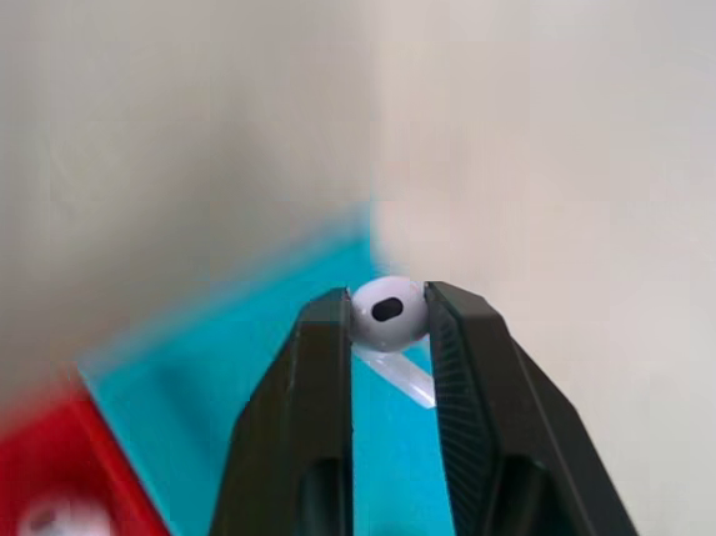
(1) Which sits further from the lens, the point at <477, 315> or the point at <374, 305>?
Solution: The point at <374, 305>.
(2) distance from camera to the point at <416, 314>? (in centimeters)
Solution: About 9.9 centimeters.
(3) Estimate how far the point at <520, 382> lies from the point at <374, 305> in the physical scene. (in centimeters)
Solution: About 3.8 centimeters.
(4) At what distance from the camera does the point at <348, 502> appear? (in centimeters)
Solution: About 6.2 centimeters.
